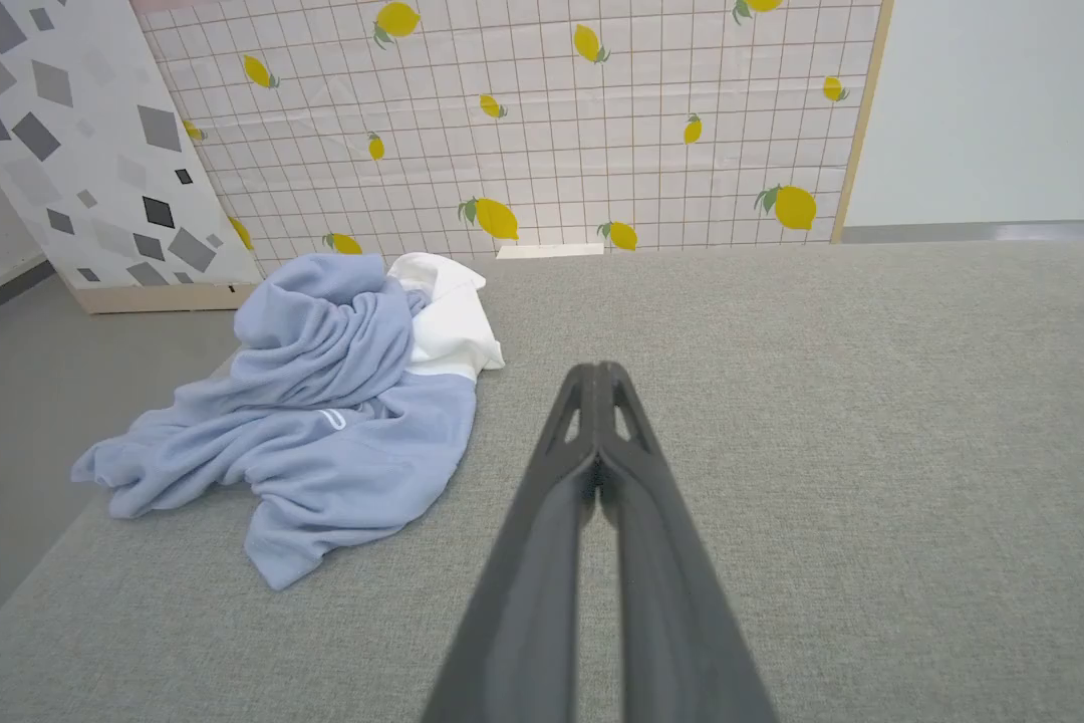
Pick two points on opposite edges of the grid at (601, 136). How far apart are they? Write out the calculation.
True span ≈ 118.7 cm
Edge pixels: (208, 136), (851, 136)
Span in pixels = 851 - 208 = 643 px
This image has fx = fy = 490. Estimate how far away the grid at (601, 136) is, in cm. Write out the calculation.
Depth = focal length * true span / span in pixels = 490 * 118.7 / 643 = 90.5 cm
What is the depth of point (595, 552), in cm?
23.1
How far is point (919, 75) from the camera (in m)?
0.93
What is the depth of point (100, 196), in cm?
98.4
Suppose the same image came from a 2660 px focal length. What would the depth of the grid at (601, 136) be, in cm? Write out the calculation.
Depth = focal length * true span / span in pixels = 2660 * 118.7 / 643 = 491.0 cm
